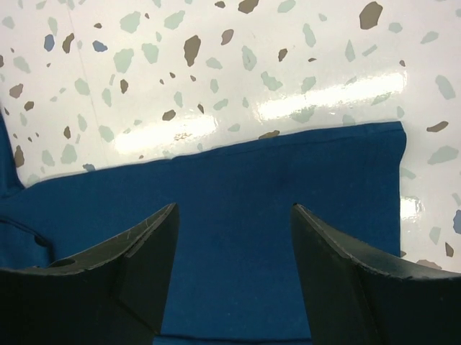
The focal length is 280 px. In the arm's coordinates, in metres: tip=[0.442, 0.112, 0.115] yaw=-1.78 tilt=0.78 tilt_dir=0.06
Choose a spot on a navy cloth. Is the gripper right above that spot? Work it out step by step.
Navy cloth: at (235, 289)
Where the gripper would land: (264, 182)
Offset right in the picture ≈ -0.028 m
Offset up in the picture ≈ -0.106 m
Picture right, in the arm's axes = (cos(yaw), sin(yaw)) = (cos(-1.78), sin(-1.78)) = (-0.208, -0.978)
Picture up, in the arm's axes = (-sin(yaw), cos(yaw)) = (0.978, -0.208)
Move = offset right * picture right + offset up * picture up = -0.028 * (-0.208, -0.978) + (-0.106) * (0.978, -0.208) = (-0.098, 0.049) m
New position = tip + move = (0.442, 0.112) + (-0.098, 0.049) = (0.344, 0.161) m
Length of the move = sqrt((-0.098)^2 + 0.049^2) = 0.110 m
Lined up (within 0.02 m)? 0.110 >= 0.02, so no
